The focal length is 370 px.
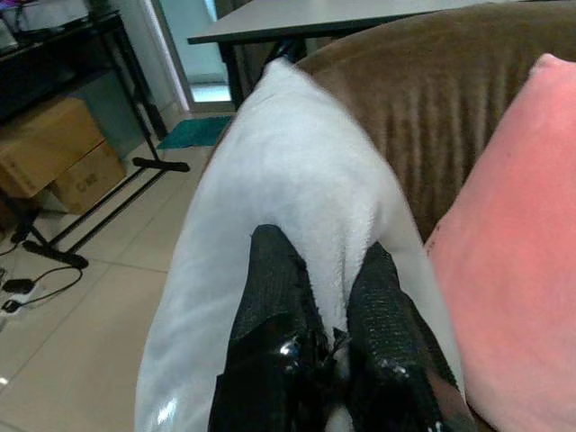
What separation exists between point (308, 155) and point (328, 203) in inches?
0.82

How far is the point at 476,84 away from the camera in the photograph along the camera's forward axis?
0.545 metres

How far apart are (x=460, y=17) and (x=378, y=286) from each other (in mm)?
639

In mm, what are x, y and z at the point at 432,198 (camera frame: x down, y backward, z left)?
(-21, -589, -228)

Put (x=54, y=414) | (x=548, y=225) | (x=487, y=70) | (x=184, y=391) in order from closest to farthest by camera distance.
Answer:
(x=184, y=391) < (x=548, y=225) < (x=487, y=70) < (x=54, y=414)

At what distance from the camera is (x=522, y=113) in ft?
1.305

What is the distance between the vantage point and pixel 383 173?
93mm

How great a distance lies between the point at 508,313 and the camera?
0.345m

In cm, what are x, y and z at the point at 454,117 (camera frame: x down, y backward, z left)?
(-14.2, -55.4, -24.9)

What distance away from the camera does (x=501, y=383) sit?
34.8cm

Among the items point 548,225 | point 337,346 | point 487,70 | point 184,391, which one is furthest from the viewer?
point 487,70

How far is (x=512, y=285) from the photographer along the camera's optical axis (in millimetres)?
344

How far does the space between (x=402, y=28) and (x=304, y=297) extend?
0.633m

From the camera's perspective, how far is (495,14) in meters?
0.552

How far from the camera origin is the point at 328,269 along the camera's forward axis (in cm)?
6.6

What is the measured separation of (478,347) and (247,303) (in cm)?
37.9

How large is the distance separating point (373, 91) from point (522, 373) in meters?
0.414

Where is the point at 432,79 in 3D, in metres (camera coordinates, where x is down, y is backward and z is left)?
(-0.200, -0.556, -0.216)

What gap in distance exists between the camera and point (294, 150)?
96 mm

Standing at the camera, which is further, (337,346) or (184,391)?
(184,391)

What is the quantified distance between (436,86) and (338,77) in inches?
5.79

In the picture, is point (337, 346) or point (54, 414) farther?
point (54, 414)
